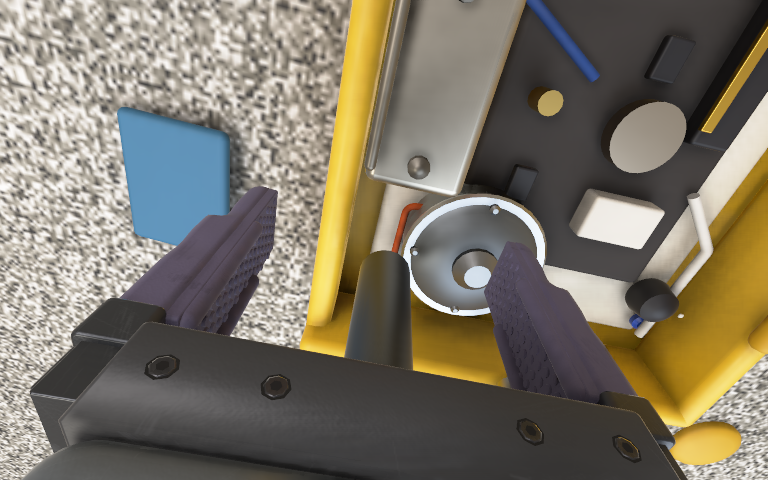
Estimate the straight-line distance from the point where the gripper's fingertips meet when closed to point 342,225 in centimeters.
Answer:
12.5

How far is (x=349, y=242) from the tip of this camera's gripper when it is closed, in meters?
0.20

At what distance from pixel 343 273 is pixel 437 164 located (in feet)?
0.67

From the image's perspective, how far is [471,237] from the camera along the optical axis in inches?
10.67

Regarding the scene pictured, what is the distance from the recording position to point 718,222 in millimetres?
322

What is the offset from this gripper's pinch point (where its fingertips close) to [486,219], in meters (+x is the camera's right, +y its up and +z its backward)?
(0.074, 0.017, -0.113)

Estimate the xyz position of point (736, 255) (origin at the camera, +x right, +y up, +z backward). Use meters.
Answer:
(0.299, -0.013, -0.307)

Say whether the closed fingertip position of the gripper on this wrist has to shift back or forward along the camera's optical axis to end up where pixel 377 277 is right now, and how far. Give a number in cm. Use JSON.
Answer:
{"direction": "forward", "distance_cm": 7.0}

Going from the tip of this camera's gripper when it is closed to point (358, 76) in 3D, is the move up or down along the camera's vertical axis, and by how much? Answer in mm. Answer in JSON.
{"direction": "up", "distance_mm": 102}

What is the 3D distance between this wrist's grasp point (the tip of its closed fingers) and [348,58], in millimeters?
131

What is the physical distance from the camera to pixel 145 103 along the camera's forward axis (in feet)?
1.04

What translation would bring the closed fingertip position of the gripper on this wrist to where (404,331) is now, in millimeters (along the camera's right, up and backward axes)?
(9, -46, -37)

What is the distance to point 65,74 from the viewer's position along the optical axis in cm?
30.8

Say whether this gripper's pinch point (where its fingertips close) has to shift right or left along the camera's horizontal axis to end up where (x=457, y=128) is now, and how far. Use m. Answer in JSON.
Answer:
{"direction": "right", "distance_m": 0.035}

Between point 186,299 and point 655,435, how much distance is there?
0.11 metres

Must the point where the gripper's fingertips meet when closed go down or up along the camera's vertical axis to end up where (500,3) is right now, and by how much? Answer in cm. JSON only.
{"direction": "up", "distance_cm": 10.3}

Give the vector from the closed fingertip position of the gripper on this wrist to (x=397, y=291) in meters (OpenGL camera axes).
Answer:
(0.006, -0.029, -0.062)

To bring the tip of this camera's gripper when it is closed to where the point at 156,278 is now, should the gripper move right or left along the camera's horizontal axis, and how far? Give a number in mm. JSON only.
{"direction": "left", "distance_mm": 56}

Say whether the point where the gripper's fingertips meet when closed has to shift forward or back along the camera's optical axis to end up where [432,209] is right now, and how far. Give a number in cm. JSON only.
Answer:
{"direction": "forward", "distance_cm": 11.7}

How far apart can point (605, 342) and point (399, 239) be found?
271mm
